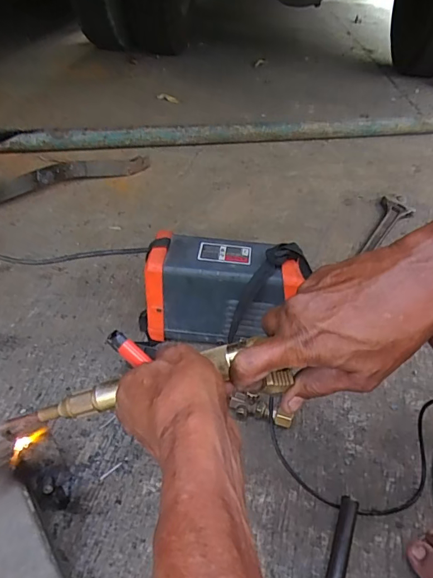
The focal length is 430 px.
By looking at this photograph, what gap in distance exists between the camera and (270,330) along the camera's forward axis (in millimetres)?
333

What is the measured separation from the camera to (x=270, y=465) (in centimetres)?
59.1

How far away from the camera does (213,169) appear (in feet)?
4.212

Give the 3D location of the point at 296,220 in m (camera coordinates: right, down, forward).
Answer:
(0.202, -0.174, 1.093)

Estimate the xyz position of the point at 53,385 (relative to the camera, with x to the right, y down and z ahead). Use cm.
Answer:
(-25.2, 14.9, 67.4)

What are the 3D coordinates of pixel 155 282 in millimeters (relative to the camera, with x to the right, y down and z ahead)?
(-92, -11, 660)

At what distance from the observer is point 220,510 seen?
0.669 ft

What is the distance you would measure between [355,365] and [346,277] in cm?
5.9

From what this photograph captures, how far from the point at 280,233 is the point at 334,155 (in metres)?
0.556

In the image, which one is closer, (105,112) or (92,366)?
(92,366)

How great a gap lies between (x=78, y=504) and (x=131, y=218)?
662mm

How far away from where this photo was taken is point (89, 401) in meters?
0.390

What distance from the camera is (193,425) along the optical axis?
0.238 metres

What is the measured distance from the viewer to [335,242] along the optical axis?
3.353ft

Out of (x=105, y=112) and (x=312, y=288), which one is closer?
(x=312, y=288)

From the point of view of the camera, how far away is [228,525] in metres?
0.198

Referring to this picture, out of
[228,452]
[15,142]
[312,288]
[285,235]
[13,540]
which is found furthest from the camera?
[15,142]

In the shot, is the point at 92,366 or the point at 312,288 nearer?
the point at 312,288

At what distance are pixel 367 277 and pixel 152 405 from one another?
0.161 metres

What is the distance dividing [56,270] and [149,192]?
38.3cm

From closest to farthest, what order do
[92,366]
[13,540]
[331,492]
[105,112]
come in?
[13,540] < [331,492] < [92,366] < [105,112]

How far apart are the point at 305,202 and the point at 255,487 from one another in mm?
792

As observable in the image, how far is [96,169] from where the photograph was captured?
45.15 inches
